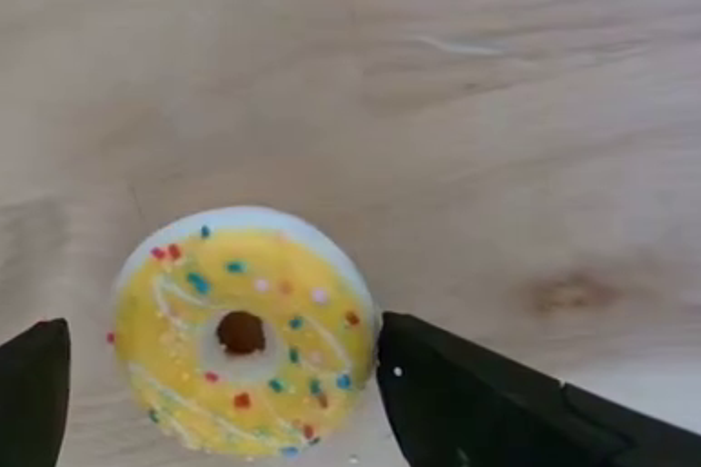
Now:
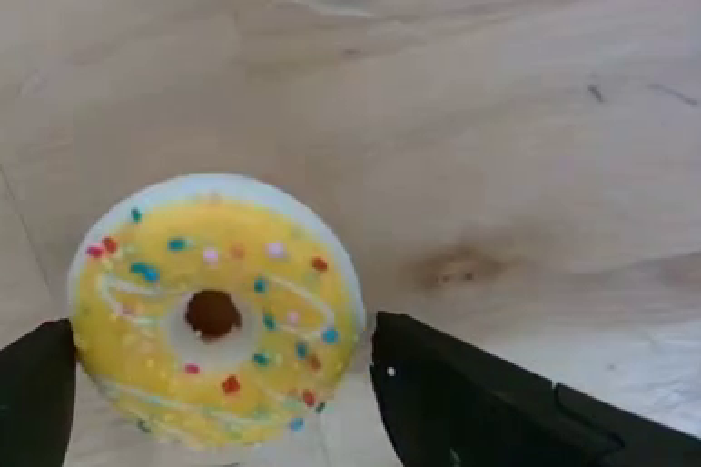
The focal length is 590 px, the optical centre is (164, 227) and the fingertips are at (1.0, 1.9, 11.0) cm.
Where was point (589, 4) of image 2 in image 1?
out of view
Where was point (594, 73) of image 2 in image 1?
out of view
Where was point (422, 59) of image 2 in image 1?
[544, 93]
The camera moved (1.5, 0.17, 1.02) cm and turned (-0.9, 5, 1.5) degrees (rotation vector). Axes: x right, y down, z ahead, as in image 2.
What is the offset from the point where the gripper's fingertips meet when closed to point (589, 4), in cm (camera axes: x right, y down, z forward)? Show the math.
In image 1: out of view, so can't triangulate
Depth by eye ≈ 10.3 cm
Right of the camera = (x − centre x) × depth ÷ focal length = (589 − 164) × 10.3 ÷ 590 = 7.4 cm
Down from the camera = (y − centre y) × depth ÷ focal length = (4 − 227) × 10.3 ÷ 590 = -3.9 cm
Offset = (right, down, depth) − fingertips = (7.4, -3.9, 10.3) − (1.0, 1.9, 11.0) = (6.4, -5.8, -0.7) cm
Would closing now pinch that exact spot? no
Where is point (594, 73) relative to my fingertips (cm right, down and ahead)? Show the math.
In image 1: out of view, so can't triangulate
Depth by eye ≈ 10.8 cm
Right of the camera ≈ 8.0 cm
Down from the camera ≈ -2.9 cm
Offset = (right, down, depth) − fingertips = (8.0, -2.9, 10.8) − (1.0, 1.9, 11.0) = (7.0, -4.8, -0.2) cm
Would closing now pinch that exact spot? no
